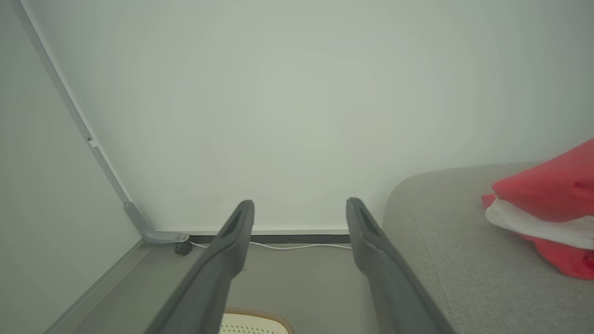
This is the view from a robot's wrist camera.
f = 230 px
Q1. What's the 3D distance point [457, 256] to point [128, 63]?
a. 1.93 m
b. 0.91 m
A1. b.

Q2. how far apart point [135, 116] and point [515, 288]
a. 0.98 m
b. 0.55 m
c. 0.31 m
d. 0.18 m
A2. a.

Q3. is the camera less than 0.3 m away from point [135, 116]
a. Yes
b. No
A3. b.

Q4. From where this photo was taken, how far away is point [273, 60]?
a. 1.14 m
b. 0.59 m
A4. b.

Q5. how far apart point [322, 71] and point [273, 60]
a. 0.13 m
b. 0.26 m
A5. a.

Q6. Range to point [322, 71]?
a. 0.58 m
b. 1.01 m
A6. a.

